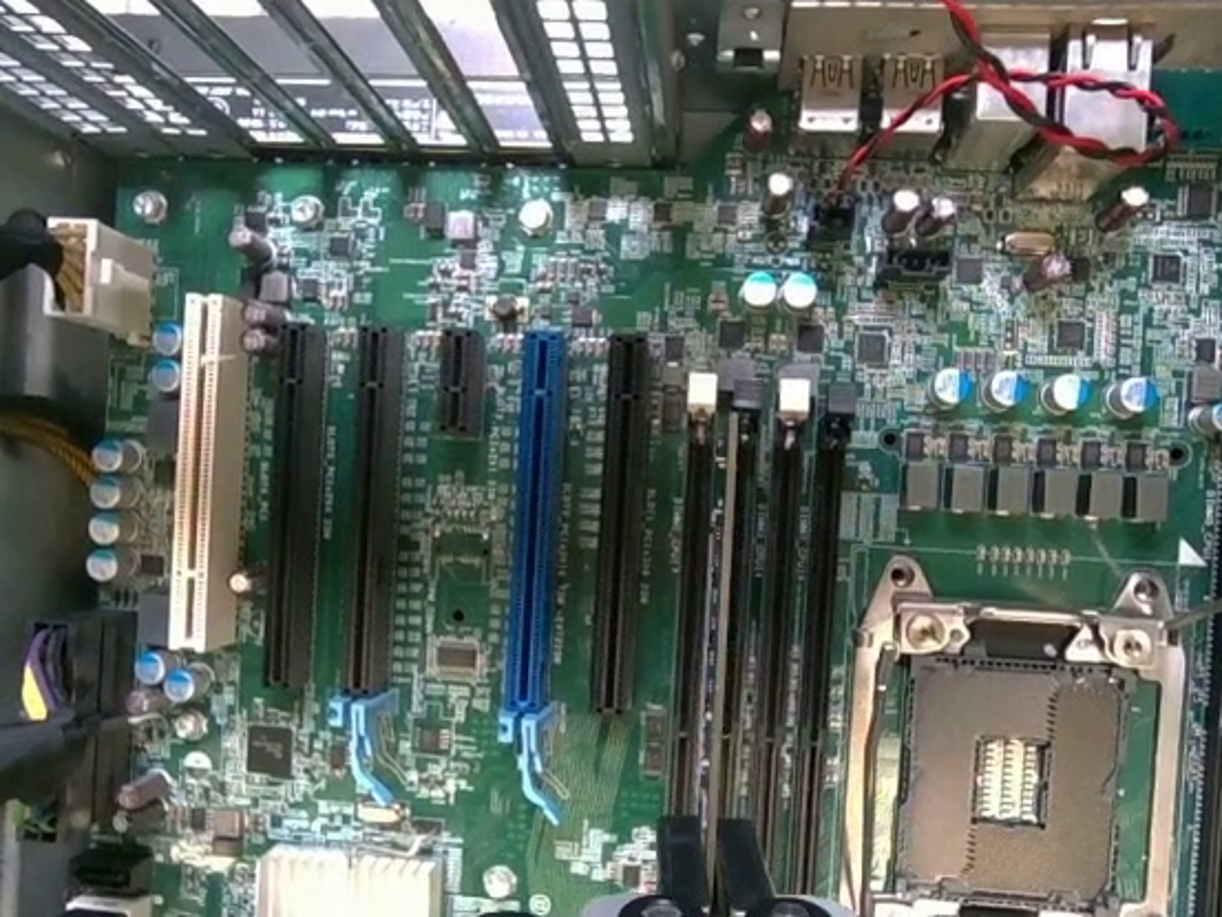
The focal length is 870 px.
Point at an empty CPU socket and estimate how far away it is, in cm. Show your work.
Pixel: (1013, 772)
Opposite edges: (1002, 897), (1019, 665)
Apparent size = √((1019 - 1002)² + (897 - 665)²) = 233 px
Real size ≈ 5.5 cm
Depth = focal length × real size / apparent size = 870 × 5.5 / 233 = 20.5 cm
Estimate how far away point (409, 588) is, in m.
0.218
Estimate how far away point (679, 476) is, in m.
0.212
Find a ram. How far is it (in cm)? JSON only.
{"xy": [712, 639], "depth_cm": 20.9}
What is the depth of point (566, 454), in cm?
21.5
